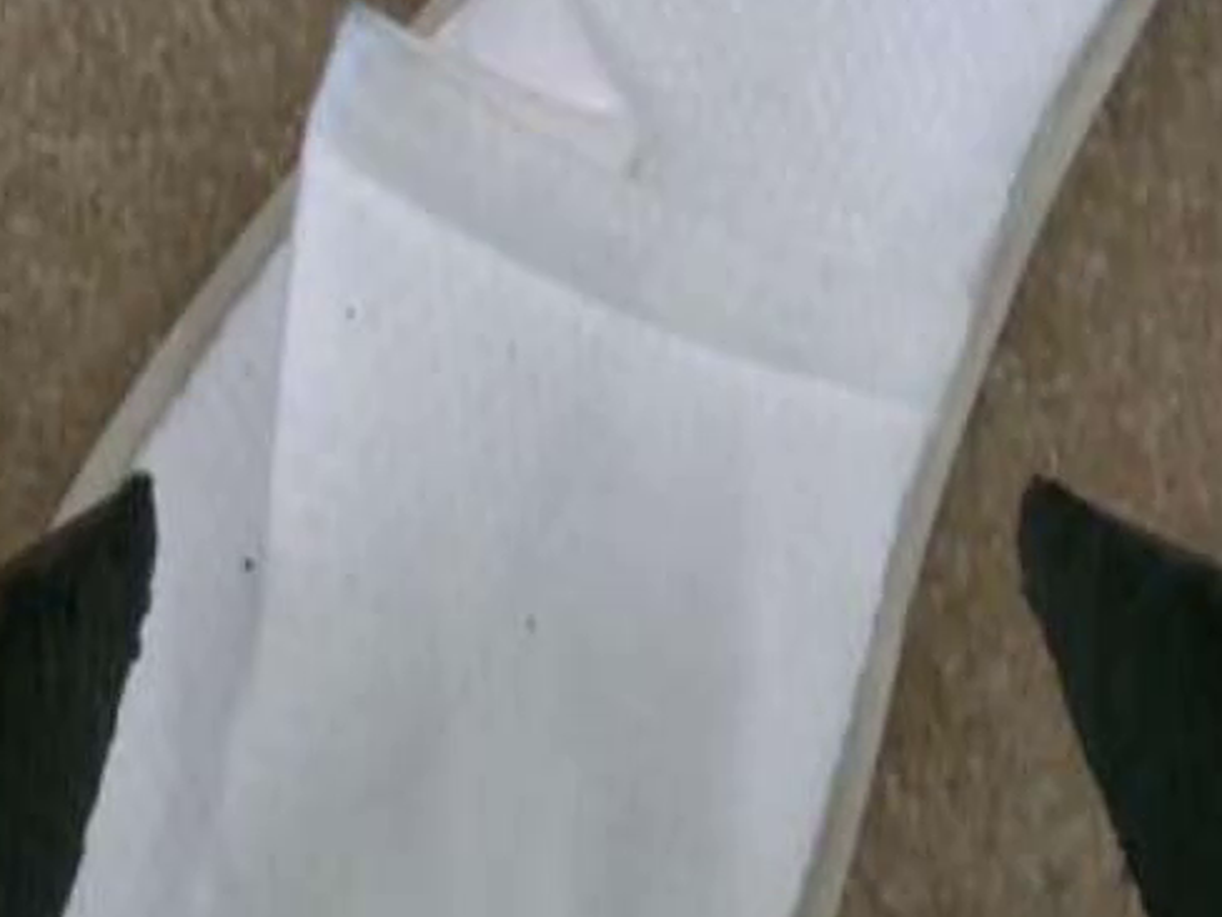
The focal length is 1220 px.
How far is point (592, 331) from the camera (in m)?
0.172
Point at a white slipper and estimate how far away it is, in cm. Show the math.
Position in the image: (547, 462)
Endpoints: (149, 370), (896, 637)
Span in the image = √((896 - 149)² + (637 - 370)²) = 793 px
Physical span ≈ 11.0 cm
Depth = focal length · physical span / span in the image = 1220 · 11.0 / 793 = 16.9 cm
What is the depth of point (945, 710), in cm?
16.8
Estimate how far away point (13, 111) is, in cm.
18.3
